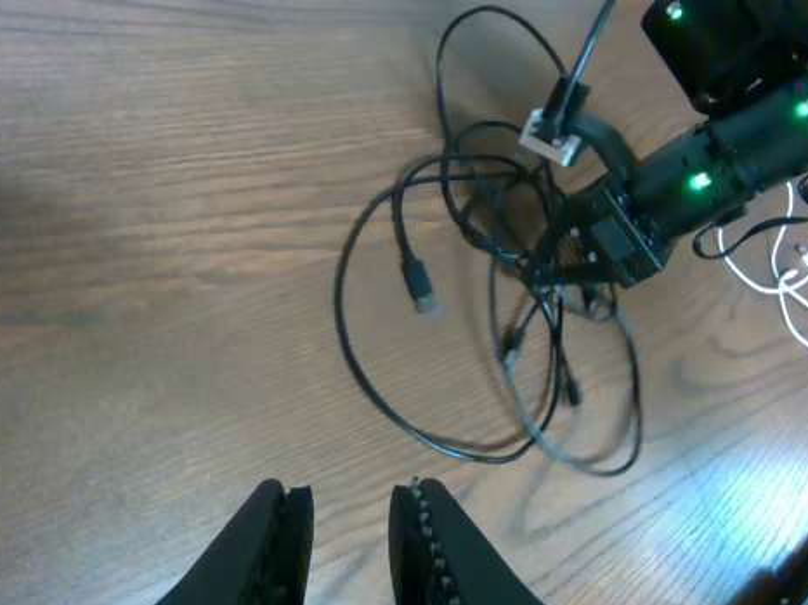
Hey, is the hand aimed at the small plug at 420,286 to within about 4 centimetres? Return a boolean. -> false
find the forward offset of the small plug at 420,286 from the fingertips along the gripper's pointing direction
I need it in centimetres. Digits only. -> 30.7
